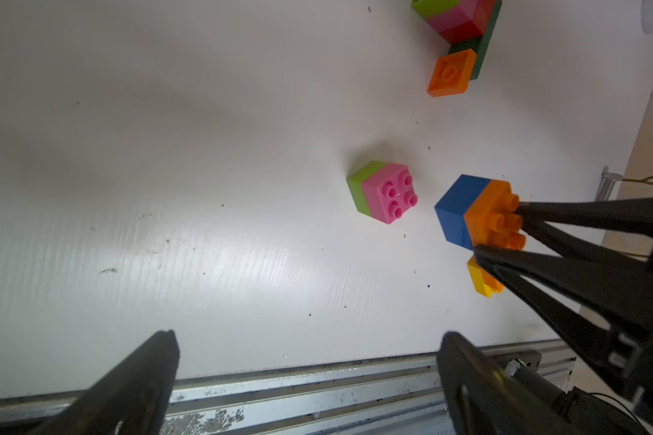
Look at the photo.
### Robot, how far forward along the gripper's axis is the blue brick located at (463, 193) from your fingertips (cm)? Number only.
10.5

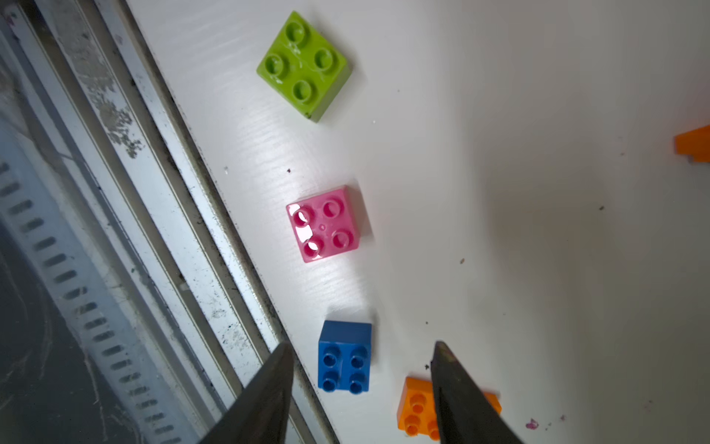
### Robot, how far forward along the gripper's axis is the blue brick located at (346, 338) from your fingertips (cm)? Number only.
4.4

